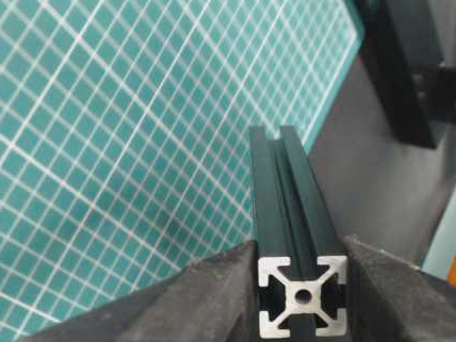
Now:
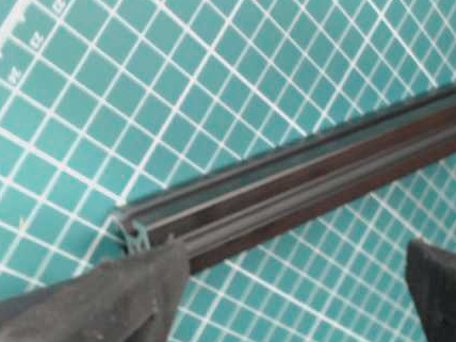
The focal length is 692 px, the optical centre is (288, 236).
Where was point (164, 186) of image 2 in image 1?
out of view
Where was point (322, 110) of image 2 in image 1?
[23, 119]
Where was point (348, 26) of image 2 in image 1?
[46, 44]
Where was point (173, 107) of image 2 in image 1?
out of view
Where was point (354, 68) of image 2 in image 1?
[54, 82]
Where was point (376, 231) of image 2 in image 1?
[87, 231]
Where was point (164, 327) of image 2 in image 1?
on the gripper
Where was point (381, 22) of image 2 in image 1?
[79, 43]
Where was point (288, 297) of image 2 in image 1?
out of view
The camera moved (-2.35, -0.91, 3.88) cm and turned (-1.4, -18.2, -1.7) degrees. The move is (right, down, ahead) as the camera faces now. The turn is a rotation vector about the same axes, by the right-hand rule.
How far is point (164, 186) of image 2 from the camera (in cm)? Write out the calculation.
Match in image 1: out of view, so can't triangulate
Estimated depth ≈ 20.2 cm
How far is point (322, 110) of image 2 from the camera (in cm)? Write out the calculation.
Match in image 1: (23, 119)
Lens distortion: small
With the camera's turn undone = (23, 119) rotated by (1.4, 18.2, 1.7) degrees = (258, 105)
Parallax in x = 258 − 322 = -64 px
Pixels from centre = 258 − 288 = -30 px
Depth = (focal length × move right − pixels from centre × move ahead) ÷ parallax = (692 × (-2.35) − (-30) × 3.88) ÷ (-64) = (-1626.2 − (-116.4)) ÷ (-64) = -1509.8 ÷ (-64) = 23.6 cm
